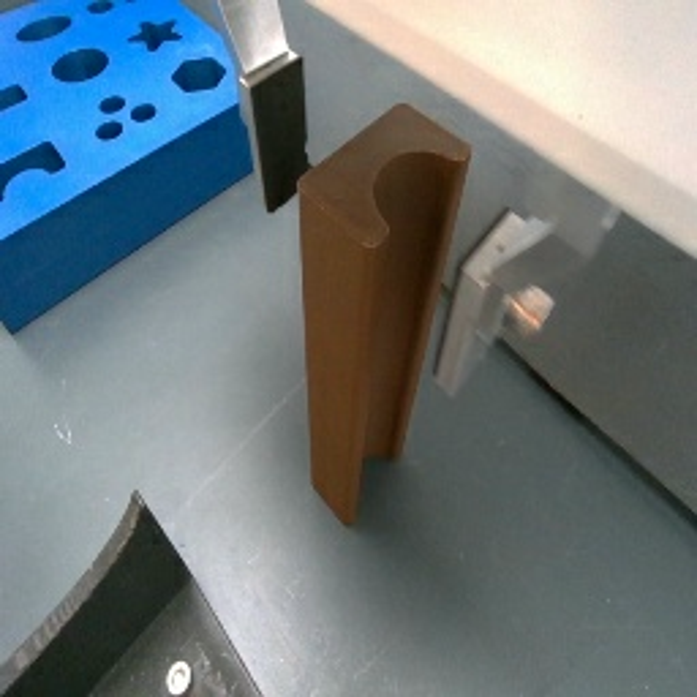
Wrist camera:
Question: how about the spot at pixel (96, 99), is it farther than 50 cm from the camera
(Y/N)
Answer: N

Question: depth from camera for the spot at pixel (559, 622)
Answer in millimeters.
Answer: Roughly 206 mm.

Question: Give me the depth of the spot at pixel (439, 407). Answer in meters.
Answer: I'd say 0.260 m.

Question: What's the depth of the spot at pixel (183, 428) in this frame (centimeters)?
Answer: Somewhere near 24.9 cm.

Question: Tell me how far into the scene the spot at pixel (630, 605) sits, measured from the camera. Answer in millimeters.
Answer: Around 210 mm.

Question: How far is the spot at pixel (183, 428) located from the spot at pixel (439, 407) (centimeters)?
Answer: Close to 15.3 cm.

